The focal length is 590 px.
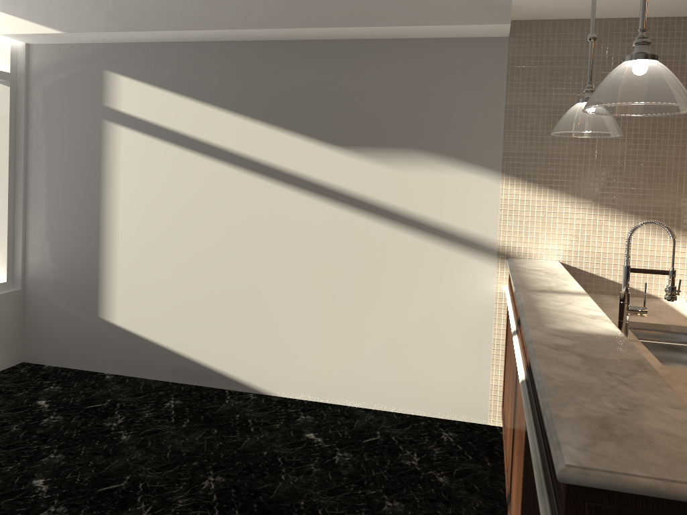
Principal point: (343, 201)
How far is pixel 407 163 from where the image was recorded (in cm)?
391

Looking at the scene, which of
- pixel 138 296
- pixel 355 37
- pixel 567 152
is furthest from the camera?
pixel 138 296

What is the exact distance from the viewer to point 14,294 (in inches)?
179

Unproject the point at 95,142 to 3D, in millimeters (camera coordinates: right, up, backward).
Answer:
(-1866, 445, -4460)

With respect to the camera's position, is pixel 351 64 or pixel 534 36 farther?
pixel 351 64

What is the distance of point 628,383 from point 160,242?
356cm

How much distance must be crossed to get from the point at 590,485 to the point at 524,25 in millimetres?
3213

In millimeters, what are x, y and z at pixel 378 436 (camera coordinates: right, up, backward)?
(209, -1427, -3590)

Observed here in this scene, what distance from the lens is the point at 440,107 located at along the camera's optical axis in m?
3.84

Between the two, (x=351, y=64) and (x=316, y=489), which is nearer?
(x=316, y=489)

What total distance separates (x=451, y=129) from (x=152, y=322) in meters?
2.58

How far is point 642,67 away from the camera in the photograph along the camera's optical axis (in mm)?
1747

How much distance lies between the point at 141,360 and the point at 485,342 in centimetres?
251

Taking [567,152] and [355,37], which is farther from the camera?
[355,37]

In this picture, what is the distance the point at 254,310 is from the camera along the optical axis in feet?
13.8

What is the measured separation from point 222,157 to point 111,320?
1.53 m

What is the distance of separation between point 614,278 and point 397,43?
201 centimetres

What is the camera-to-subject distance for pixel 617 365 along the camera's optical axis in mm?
1586

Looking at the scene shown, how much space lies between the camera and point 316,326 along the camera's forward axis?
409 centimetres

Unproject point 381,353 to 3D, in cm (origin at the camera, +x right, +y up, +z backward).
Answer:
(26, -102, -399)

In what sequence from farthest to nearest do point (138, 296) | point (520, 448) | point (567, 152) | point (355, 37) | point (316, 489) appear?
point (138, 296) → point (355, 37) → point (567, 152) → point (316, 489) → point (520, 448)

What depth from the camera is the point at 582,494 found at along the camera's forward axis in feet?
3.33

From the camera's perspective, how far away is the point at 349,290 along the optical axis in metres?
4.03
